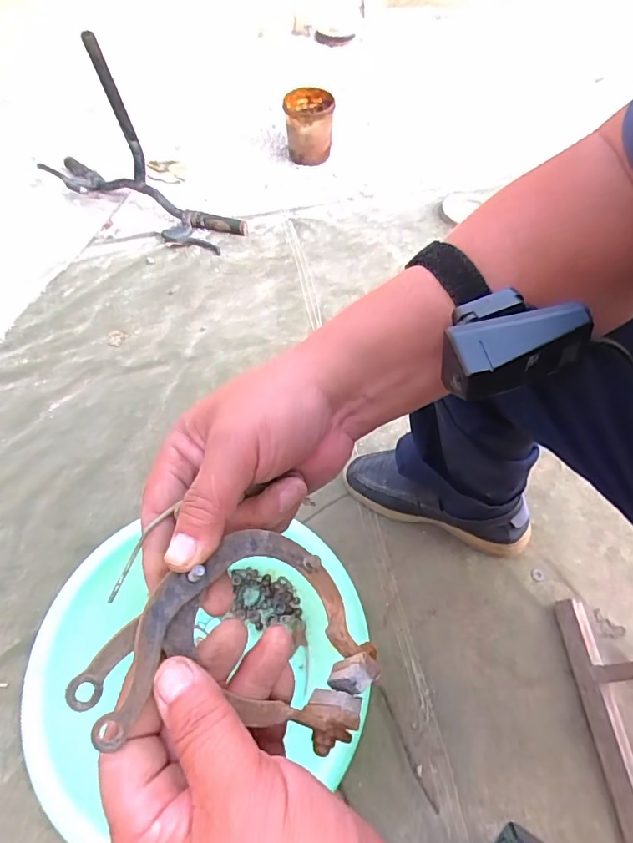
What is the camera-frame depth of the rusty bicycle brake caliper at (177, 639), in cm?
22.5
